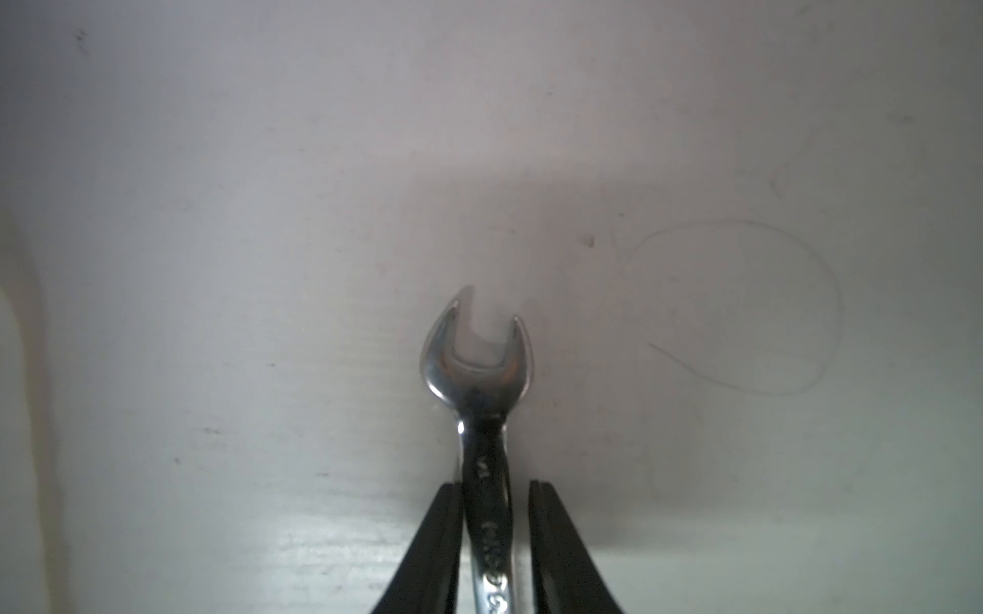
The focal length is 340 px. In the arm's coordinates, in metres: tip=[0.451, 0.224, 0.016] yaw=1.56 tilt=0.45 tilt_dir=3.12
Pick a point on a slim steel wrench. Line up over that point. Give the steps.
Slim steel wrench: at (482, 372)
Where the gripper would land: (491, 501)
Error right in the picture ≈ -0.002 m
Error up in the picture ≈ 0.034 m
Picture right, in the arm's axes = (cos(yaw), sin(yaw)) = (cos(1.56), sin(1.56)) = (0.011, 1.000)
Picture up, in the arm's axes = (-sin(yaw), cos(yaw)) = (-1.000, 0.011)
Move = error right · picture right + error up · picture up = -0.002 · (0.011, 1.000) + 0.034 · (-1.000, 0.011) = (-0.034, -0.002) m
Goal = tip + move = (0.451, 0.224) + (-0.034, -0.002) = (0.417, 0.222) m
Distance to move = √((-0.034)² + (-0.002)²) = 0.034 m
Already lined up (within 0.02 m)? 0.034 ≥ 0.02, so no
